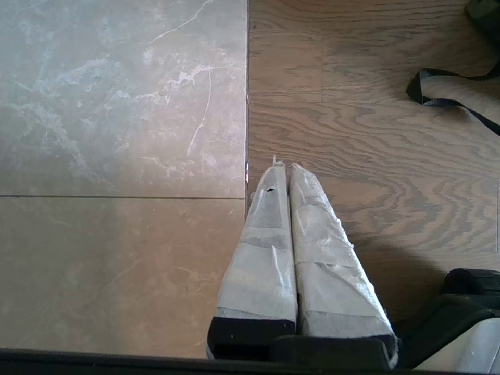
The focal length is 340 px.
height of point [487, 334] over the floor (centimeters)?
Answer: 25.2 cm
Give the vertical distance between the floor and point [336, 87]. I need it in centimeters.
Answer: 0.0 cm
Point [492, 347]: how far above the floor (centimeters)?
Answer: 25.1 cm
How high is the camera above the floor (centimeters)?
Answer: 59.1 cm
